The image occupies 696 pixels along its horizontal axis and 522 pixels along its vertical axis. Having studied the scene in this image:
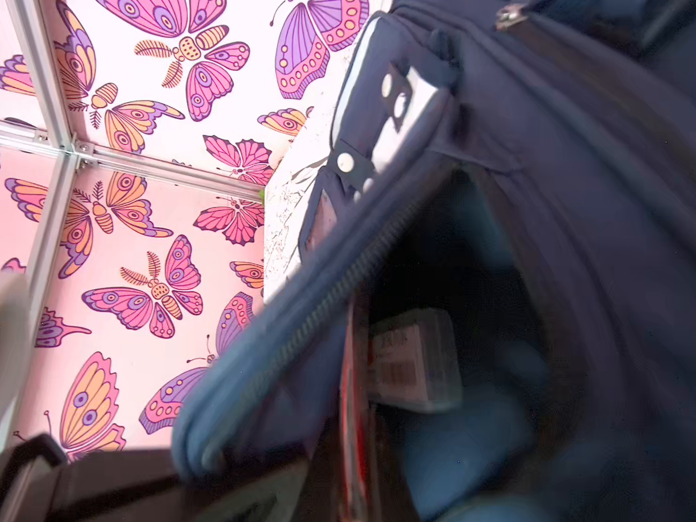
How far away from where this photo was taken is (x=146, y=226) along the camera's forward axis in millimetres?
686

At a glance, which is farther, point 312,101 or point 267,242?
point 267,242

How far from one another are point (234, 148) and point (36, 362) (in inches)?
19.84

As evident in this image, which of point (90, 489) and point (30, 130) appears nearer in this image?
point (90, 489)

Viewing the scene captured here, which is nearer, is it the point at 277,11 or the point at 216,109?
the point at 277,11

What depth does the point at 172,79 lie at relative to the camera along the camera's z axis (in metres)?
0.545

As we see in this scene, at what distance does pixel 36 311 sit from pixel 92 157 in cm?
30.2

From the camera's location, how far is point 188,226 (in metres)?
0.734

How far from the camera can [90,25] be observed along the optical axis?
458 millimetres

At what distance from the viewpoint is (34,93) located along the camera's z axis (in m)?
0.546

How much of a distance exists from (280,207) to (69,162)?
417 millimetres

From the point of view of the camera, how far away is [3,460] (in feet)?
0.377

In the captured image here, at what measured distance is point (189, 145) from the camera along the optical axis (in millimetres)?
688

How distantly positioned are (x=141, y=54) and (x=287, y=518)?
24.88 inches

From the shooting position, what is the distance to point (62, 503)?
0.321ft

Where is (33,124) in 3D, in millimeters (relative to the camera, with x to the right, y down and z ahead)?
(-596, -243, 602)

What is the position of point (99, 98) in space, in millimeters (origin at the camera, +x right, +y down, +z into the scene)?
(-444, -273, 566)
